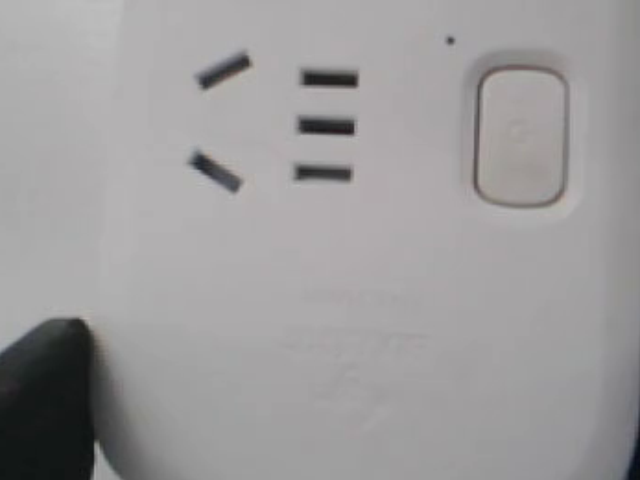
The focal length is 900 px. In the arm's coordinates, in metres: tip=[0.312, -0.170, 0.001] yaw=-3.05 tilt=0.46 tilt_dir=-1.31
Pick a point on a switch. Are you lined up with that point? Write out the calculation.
Switch: pixel (521, 98)
Going straight down, the gripper lands at: (368, 419)
Gap right in the picture ≈ 0.020 m
Gap up in the picture ≈ 0.041 m
Picture right, in the arm's axes = (cos(yaw), sin(yaw)) = (cos(-3.05), sin(-3.05)) = (-0.996, -0.091)
Picture up, in the arm's axes = (-sin(yaw), cos(yaw)) = (0.091, -0.996)
Move = gap right * picture right + gap up * picture up = 0.020 * (-0.996, -0.091) + 0.041 * (0.091, -0.996) = (-0.016, -0.043) m
New position = tip + move = (0.312, -0.170) + (-0.016, -0.043) = (0.296, -0.213) m
Length of the move = sqrt((-0.016)^2 + (-0.043)^2) = 0.046 m
Lined up (within 0.02 m)? 0.046 >= 0.02, so no
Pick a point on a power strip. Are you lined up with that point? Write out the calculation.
Power strip: pixel (369, 320)
Going straight down, the gripper lands at: (368, 419)
Gap right in the picture ≈ 0.001 m
Gap up in the picture ≈ 0.014 m
Picture right, in the arm's axes = (cos(yaw), sin(yaw)) = (cos(-3.05), sin(-3.05)) = (-0.996, -0.091)
Picture up, in the arm's axes = (-sin(yaw), cos(yaw)) = (0.091, -0.996)
Move = gap right * picture right + gap up * picture up = 0.001 * (-0.996, -0.091) + 0.014 * (0.091, -0.996) = (0.000, -0.014) m
New position = tip + move = (0.312, -0.170) + (0.000, -0.014) = (0.312, -0.184) m
Length of the move = sqrt(0.000^2 + (-0.014)^2) = 0.014 m
Lined up (within 0.02 m)? 0.014 < 0.02, so yes
